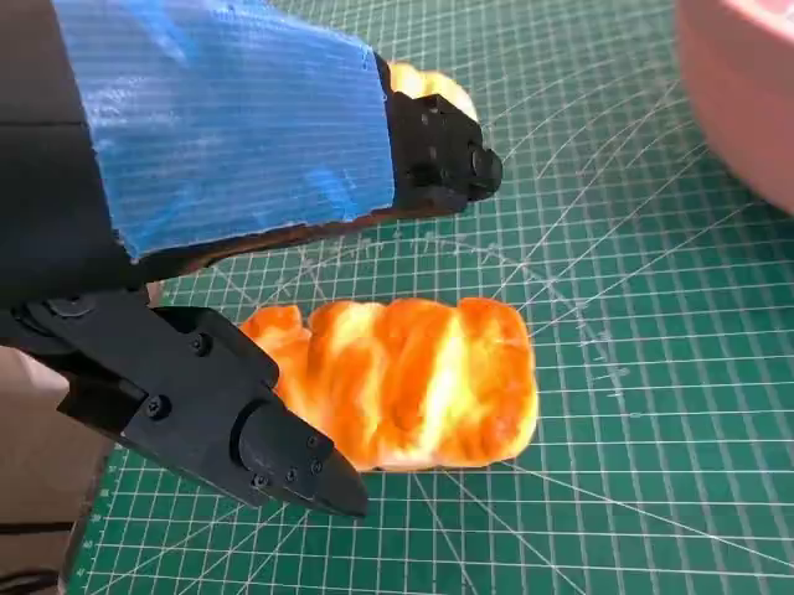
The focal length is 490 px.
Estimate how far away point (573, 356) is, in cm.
18.8
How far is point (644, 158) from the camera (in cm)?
22.6
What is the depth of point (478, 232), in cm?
22.7
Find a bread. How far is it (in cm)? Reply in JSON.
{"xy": [414, 383], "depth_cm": 15.0}
